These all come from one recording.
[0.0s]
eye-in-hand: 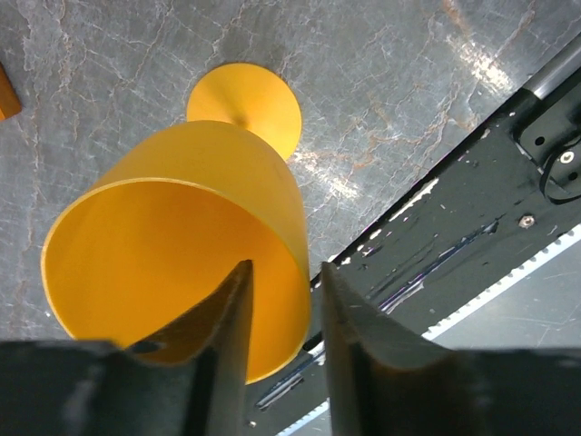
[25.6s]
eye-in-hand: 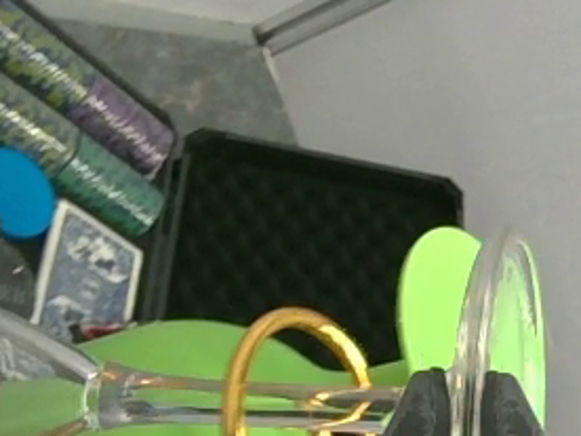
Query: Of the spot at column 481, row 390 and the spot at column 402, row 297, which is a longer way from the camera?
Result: the spot at column 402, row 297
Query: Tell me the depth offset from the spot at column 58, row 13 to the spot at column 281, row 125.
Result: 0.185 meters
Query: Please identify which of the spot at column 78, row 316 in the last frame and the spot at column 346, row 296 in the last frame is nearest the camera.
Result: the spot at column 78, row 316 in the last frame
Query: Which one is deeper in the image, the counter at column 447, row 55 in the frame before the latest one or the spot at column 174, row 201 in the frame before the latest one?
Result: the counter at column 447, row 55 in the frame before the latest one
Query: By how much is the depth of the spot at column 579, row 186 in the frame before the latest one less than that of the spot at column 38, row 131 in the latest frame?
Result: 0.285 meters
